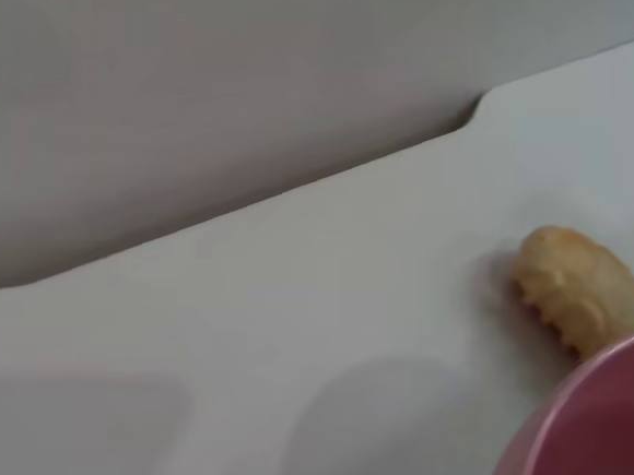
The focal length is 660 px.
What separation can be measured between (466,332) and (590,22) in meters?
0.293

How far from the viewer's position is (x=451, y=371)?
344 millimetres

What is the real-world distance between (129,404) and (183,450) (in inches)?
1.25

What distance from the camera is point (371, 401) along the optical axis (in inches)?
12.73

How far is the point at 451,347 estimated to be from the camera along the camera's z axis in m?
0.354

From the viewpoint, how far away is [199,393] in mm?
306

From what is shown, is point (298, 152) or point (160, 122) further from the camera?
point (298, 152)

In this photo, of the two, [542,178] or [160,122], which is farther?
[542,178]

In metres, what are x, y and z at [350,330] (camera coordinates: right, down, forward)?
(0.017, 0.048, 0.346)

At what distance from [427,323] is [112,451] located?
0.171 m

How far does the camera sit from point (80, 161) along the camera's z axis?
315mm

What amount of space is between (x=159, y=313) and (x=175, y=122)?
9.5 cm

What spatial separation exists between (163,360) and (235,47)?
15.1 centimetres

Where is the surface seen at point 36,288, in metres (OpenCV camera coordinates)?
(-0.134, 0.025, 0.320)

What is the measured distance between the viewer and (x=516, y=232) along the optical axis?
1.371 ft

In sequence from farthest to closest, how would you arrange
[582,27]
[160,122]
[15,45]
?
1. [582,27]
2. [160,122]
3. [15,45]

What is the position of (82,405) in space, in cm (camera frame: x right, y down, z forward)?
(-10.2, 7.3, 29.0)

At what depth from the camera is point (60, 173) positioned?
0.313m

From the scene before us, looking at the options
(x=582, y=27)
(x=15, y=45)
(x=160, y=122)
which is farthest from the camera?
(x=582, y=27)

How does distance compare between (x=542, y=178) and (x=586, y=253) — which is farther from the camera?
(x=542, y=178)

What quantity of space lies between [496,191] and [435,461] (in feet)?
0.635

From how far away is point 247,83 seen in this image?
13.39 inches

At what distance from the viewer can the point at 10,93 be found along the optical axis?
0.864ft
